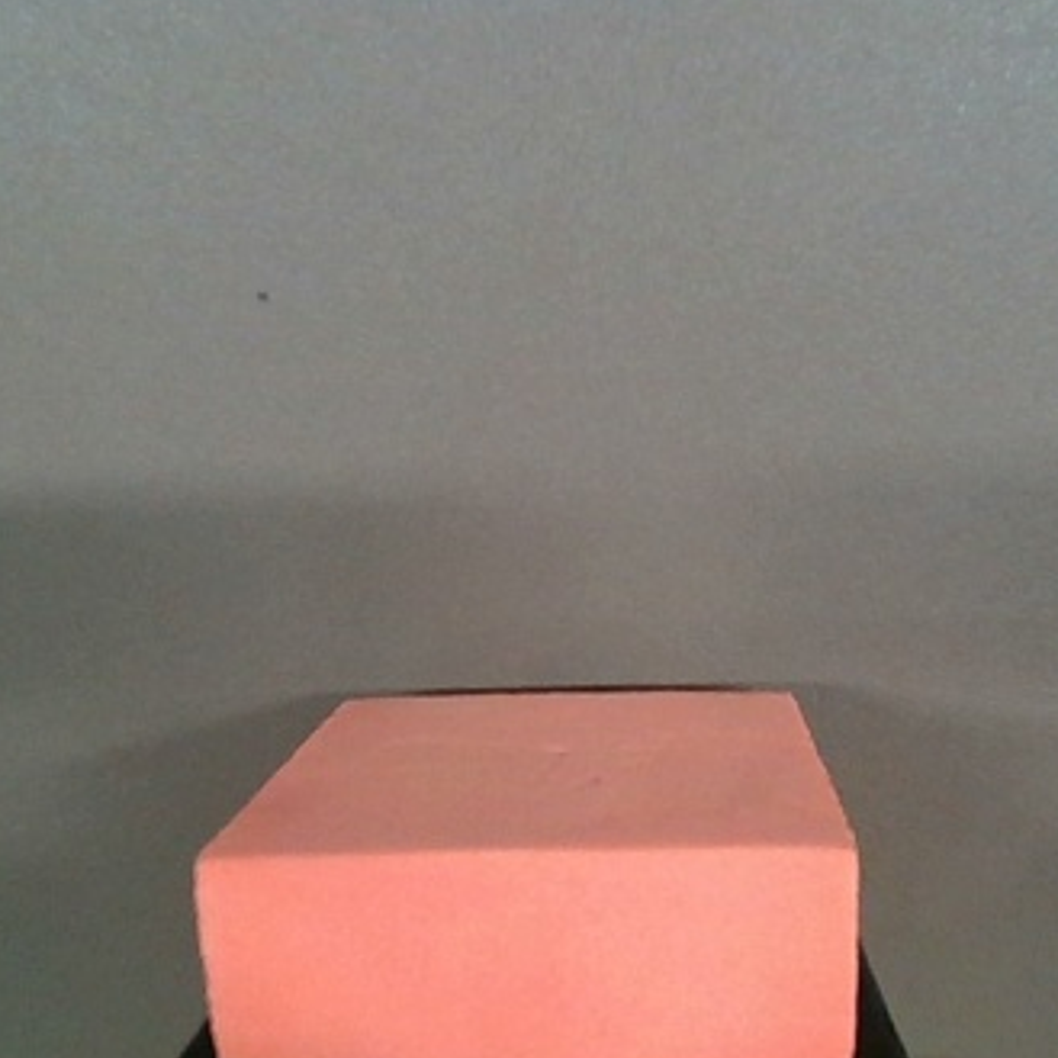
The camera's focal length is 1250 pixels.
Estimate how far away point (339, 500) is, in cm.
17.6
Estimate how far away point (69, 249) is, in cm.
17.0
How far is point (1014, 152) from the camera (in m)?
0.168
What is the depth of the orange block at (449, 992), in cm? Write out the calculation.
Actual span ≈ 6.1 cm
Edges: (210, 992), (853, 992)
Apparent span = 853 − 210 = 643 px
Distance from the camera = focal length × actual span ÷ apparent span = 1250 × 6.1 ÷ 643 = 11.9 cm
